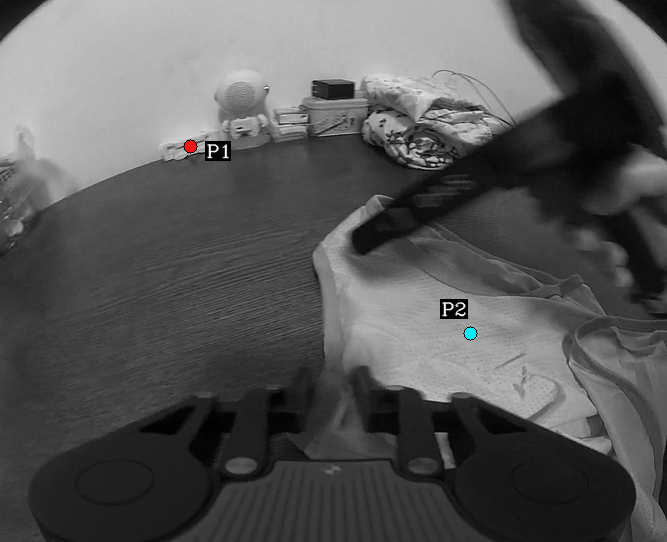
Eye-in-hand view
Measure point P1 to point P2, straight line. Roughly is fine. About 19 in apart.
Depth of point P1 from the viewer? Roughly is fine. It's 17 in away.
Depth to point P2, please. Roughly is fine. I'd estimate 7 in.
